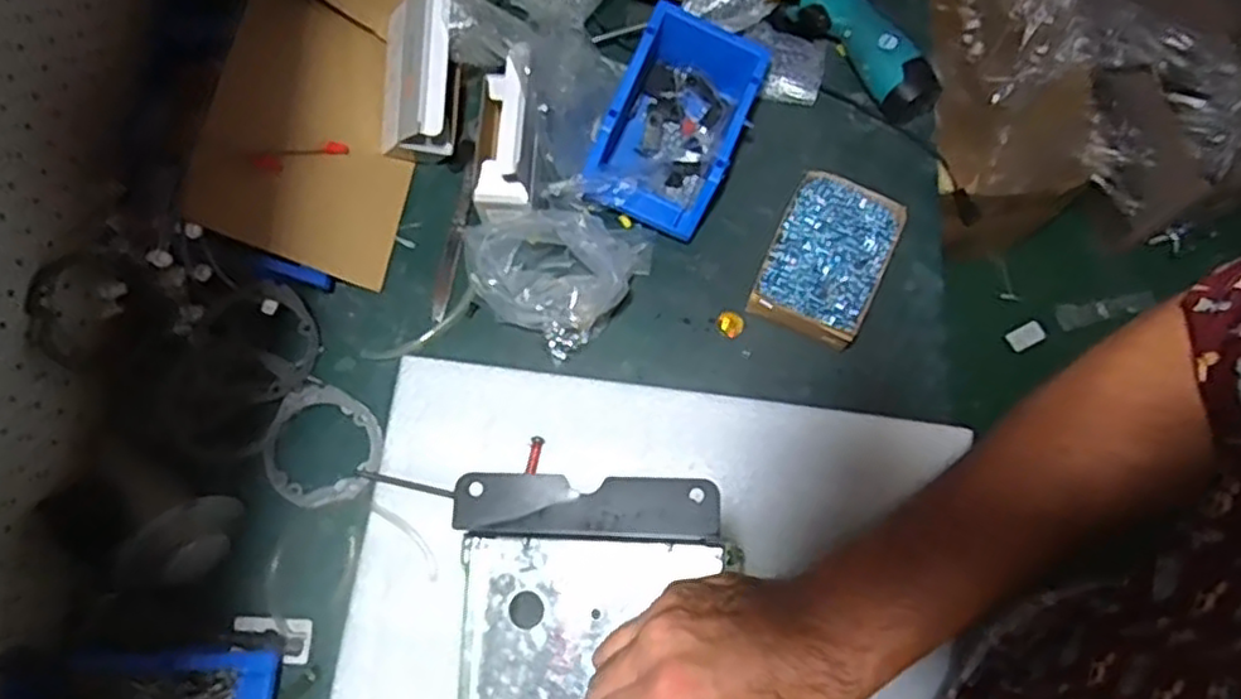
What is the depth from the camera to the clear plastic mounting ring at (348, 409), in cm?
71.2
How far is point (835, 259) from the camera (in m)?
0.697
